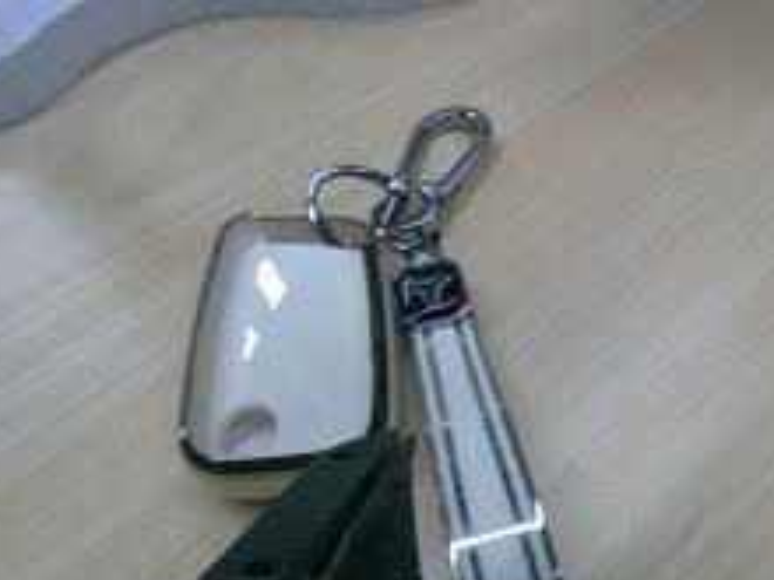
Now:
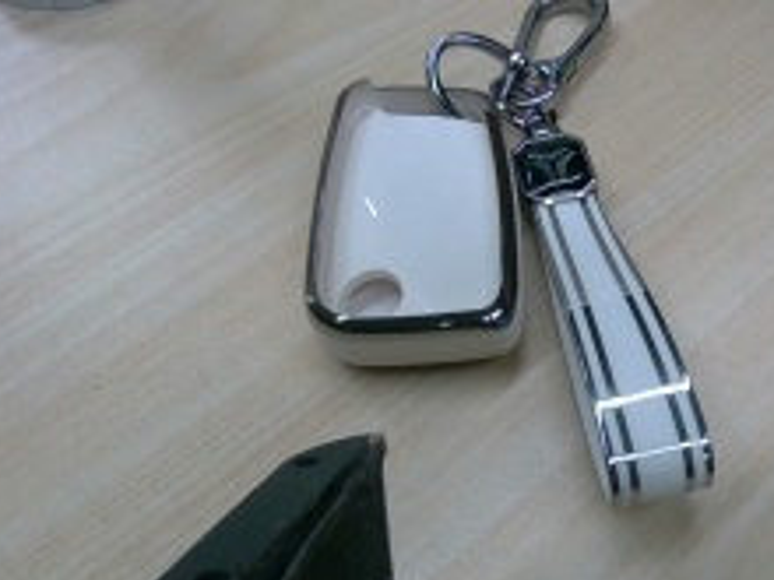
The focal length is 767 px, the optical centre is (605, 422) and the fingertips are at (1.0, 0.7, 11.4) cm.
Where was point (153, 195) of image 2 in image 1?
[37, 327]
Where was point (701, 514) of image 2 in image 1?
out of view
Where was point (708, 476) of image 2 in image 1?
out of view
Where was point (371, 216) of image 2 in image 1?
[249, 348]
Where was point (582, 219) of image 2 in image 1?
[455, 345]
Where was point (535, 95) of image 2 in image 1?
[417, 216]
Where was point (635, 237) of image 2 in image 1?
[510, 357]
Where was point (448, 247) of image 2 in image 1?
[322, 378]
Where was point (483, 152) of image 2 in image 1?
[359, 281]
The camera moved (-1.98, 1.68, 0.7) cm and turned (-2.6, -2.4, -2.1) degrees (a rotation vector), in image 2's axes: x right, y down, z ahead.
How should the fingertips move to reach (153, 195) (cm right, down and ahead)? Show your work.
Match in image 1: (37, 327)
Lens distortion: small
With the camera's turn undone = (37, 327) rotated by (2.6, 2.4, 2.1) degrees = (86, 275)
Disparity in y = 275 - 195 = 80 px
Pixels from centre = 275 - 422 = -147 px
Depth = (focal length * move down - pixels from centre * move ahead) / disparity = (767 * 1.68 - (-147) * 0.7) / 80 = (1288.56 - (-102.9)) / 80 = 1391.46 / 80 = 17.4 cm
Right of the camera: about -10.4 cm
Down from the camera: about -5.2 cm
From the fingertips = (right, down, depth) - fingertips = (-10.4, -5.2, 17.4) - (1.0, 0.7, 11.4) = (-11.4, -5.9, 6.0) cm
Between the fingers? no
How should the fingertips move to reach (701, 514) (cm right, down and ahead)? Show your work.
Match in image 1: out of view, so can't triangulate
Depth: about 13.9 cm
Right of the camera = (x - centre x) * depth / focal length = (701 - 605) * 13.9 / 767 = 1.7 cm
Down from the camera = (y - centre y) * depth / focal length = (514 - 422) * 13.9 / 767 = 1.7 cm
From the fingertips = (right, down, depth) - fingertips = (1.7, 1.7, 13.9) - (1.0, 0.7, 11.4) = (0.7, 1.0, 2.5) cm
Between the fingers? no
